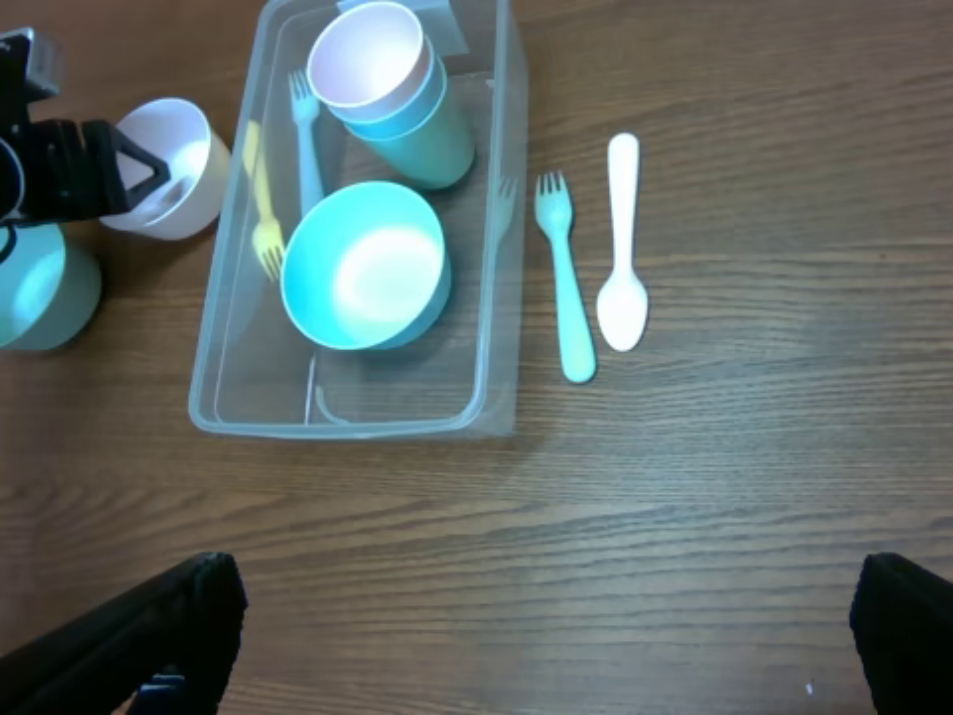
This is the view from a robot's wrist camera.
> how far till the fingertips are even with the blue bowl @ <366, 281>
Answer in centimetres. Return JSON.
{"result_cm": 37.3}
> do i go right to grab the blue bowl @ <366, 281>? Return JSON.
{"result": false}
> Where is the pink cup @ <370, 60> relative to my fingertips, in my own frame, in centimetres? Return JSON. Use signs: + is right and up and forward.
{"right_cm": -10.5, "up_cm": 7.2, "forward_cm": 35.9}
